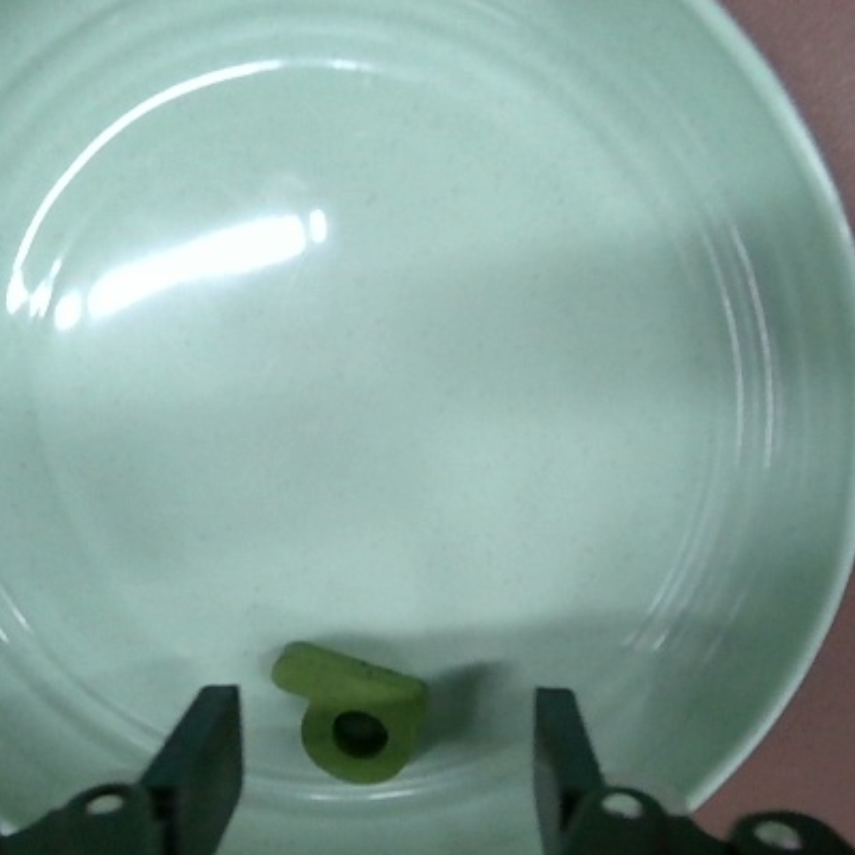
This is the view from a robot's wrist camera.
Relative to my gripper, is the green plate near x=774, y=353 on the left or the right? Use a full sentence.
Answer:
To bring the tool in line with the green plate near x=774, y=353, nudge it right.
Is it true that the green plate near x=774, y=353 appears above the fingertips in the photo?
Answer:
Yes.
